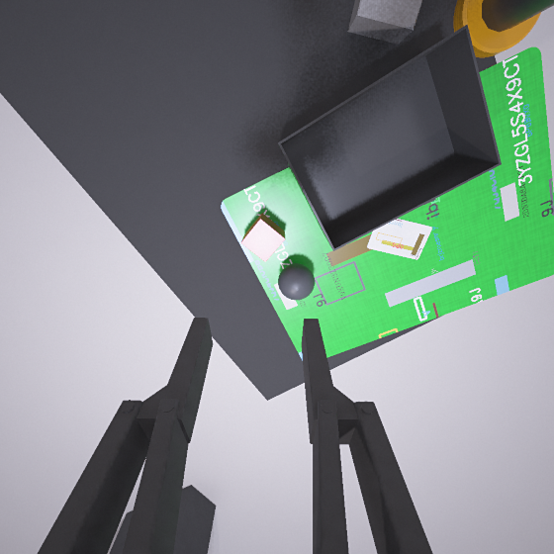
<question>As seen in the photo, which lies farther from the camera: the card at pixel x=400, y=238 or the block at pixel x=384, y=19?</question>
<answer>I'd go with the card.</answer>
<question>Estimate how far from the lens pixel x=456, y=431 is. [cm]</question>
<answer>It's 164 cm away.</answer>
<question>Calculate the distance from the bin at pixel x=396, y=142 to pixel x=394, y=12. [cm]</question>
<answer>That's roughly 13 cm.</answer>
<question>Estimate the camera's range to the ball at pixel x=296, y=281. [cm]</question>
<answer>Roughly 41 cm from the viewpoint.</answer>
<question>For this image, is the bin at pixel x=396, y=142 less than 20 cm away from the camera?</question>
<answer>no</answer>
